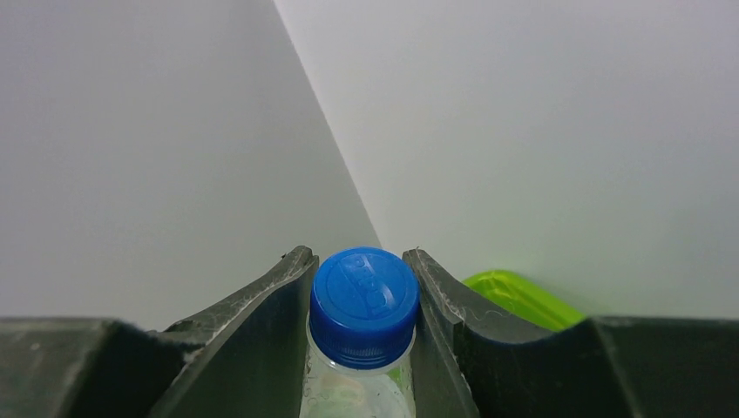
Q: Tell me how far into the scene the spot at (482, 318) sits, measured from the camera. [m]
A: Roughly 0.08 m.
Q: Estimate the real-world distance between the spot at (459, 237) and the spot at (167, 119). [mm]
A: 396 mm or so.
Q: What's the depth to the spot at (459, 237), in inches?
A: Roughly 21 in from the viewpoint.
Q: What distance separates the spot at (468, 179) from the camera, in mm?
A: It's about 457 mm away.
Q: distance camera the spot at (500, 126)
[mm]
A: Approximately 392 mm.
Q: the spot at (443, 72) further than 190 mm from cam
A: yep
